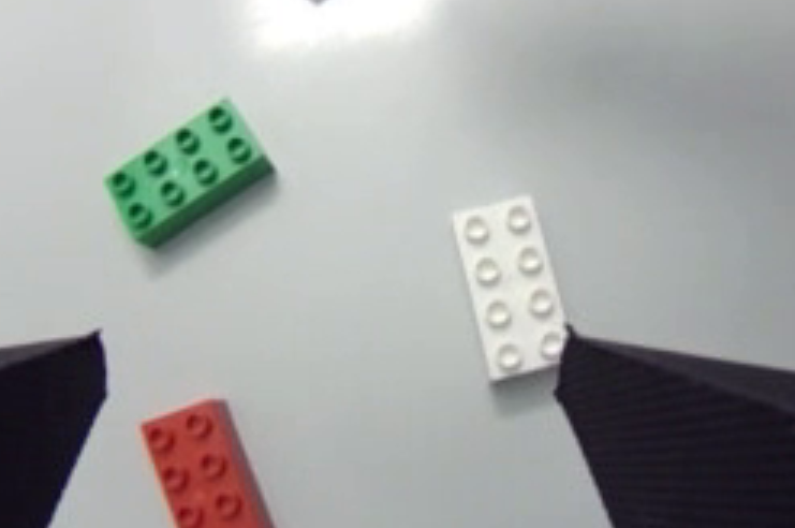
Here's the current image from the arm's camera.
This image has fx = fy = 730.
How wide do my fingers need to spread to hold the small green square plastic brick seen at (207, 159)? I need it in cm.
3.6
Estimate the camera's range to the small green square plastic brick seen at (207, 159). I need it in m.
0.285
